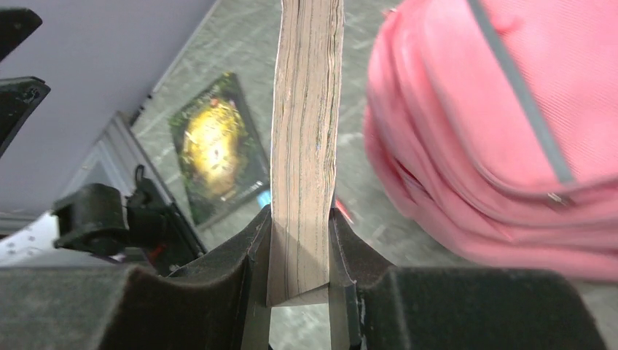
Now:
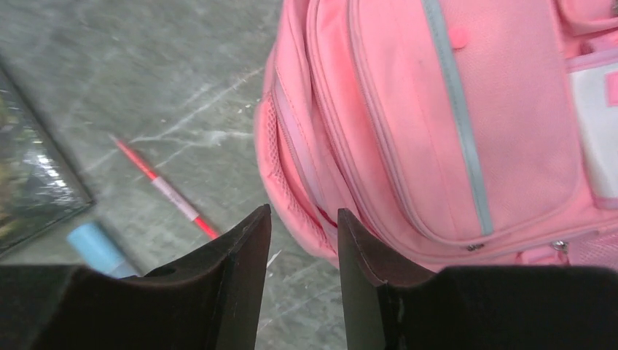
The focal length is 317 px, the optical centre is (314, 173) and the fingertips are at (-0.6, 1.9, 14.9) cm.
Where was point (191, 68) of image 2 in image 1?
[335, 97]
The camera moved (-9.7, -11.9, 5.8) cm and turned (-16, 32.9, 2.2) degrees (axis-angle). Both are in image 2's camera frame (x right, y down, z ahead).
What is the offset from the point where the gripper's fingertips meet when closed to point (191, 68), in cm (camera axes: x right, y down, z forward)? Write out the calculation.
In image 1: (335, 97)
Lens distortion: small
With the camera's turn undone = (335, 97) rotated by (16, -32.9, -2.2) degrees = (119, -27)
Disparity in y = -27 - 68 = -95 px
Pixels from centre = -27 - 173 = -200 px
Depth = (focal length × move down - pixels from centre × move ahead) / disparity = (317 × (-11.9) - (-200) × 5.8) / (-95) = (-3772.3 - (-1160)) / (-95) = -2612.3 / (-95) = 27.5 cm
Right of the camera = (x - centre x) × depth / focal length = (191 - 314) × 27.5 / 317 = -10.7 cm
Down from the camera = (y - centre y) × depth / focal length = (68 - 173) × 27.5 / 317 = -9.1 cm
From the fingertips = (right, down, depth) - fingertips = (-10.7, -9.1, 27.5) - (-0.6, 1.9, 14.9) = (-10.1, -11.0, 12.6) cm
Would the fingertips close on that exact spot? no
